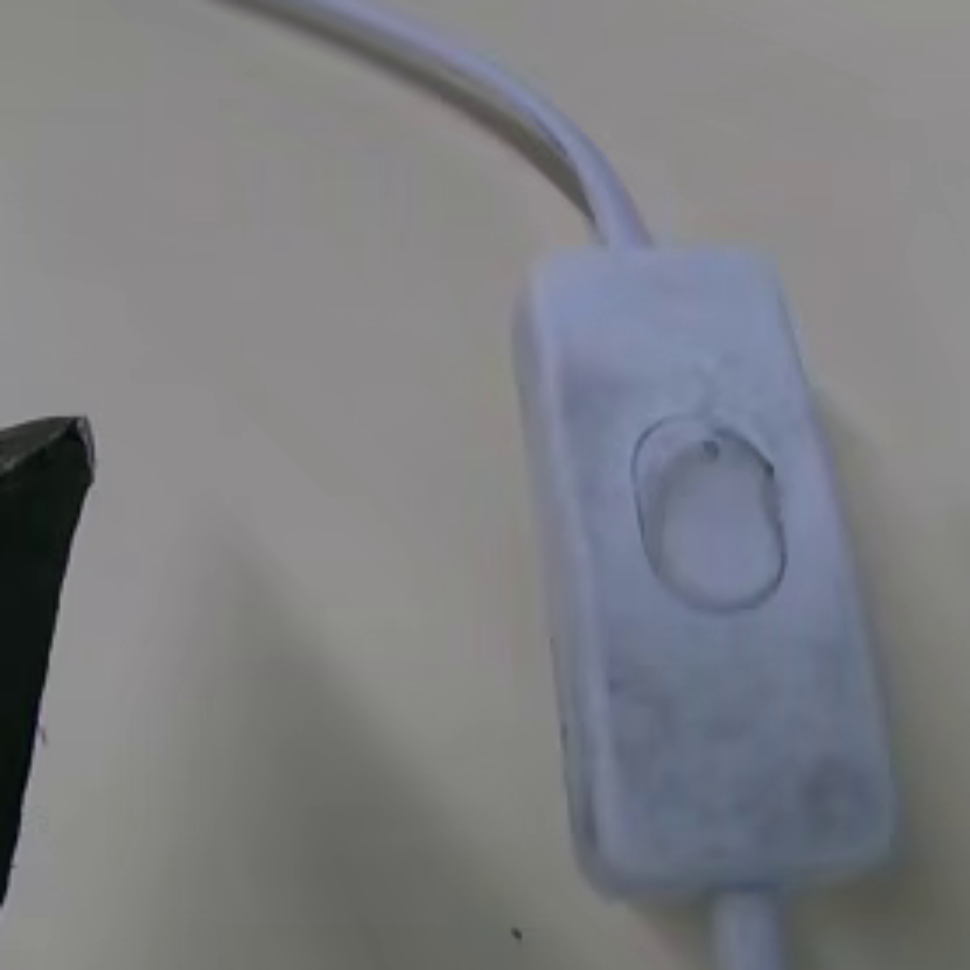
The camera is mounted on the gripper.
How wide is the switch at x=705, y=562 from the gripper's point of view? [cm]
around 1.2 cm
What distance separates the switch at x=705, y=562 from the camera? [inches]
around 4.4 in
